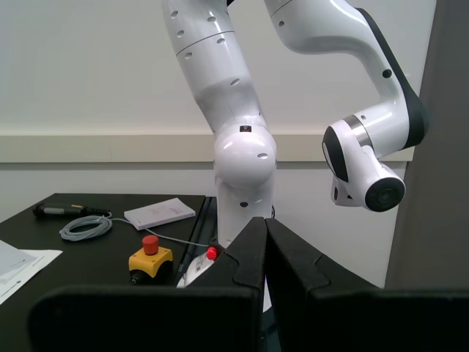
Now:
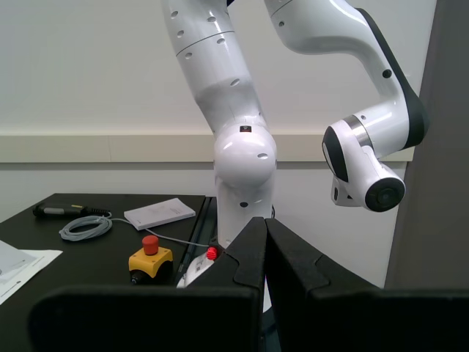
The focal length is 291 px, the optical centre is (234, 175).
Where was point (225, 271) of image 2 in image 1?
on the gripper
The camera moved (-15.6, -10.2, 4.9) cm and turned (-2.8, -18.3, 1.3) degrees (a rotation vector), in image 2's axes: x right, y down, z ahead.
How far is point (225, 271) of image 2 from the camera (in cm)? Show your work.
In image 1: it moves with the camera, so can't triangulate
Depth by eye ≈ 6.8 cm
